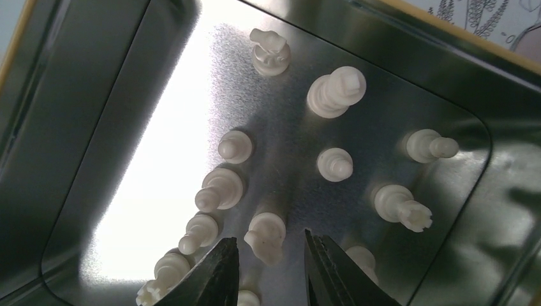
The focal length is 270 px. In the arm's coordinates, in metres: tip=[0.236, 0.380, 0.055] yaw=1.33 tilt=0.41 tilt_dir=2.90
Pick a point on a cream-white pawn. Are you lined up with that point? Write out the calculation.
Cream-white pawn: at (201, 226)
Where the gripper would land: (278, 224)
Error right in the image ≈ -0.036 m
Error up in the image ≈ -0.001 m
Image right, in the arm's axes = (cos(yaw), sin(yaw)) = (cos(1.33), sin(1.33)) = (0.238, 0.971)
Image up, in the arm's axes = (-sin(yaw), cos(yaw)) = (-0.971, 0.238)
Move = error right × image right + error up × image up = -0.036 × (0.238, 0.971) + (-0.001) × (-0.971, 0.238) = (-0.008, -0.035) m
New position = tip + move = (0.236, 0.380) + (-0.008, -0.035) = (0.228, 0.345) m
Length of the move = √((-0.008)² + (-0.035)²) = 0.036 m
Lined up (within 0.02 m)? 0.036 ≥ 0.02, so no
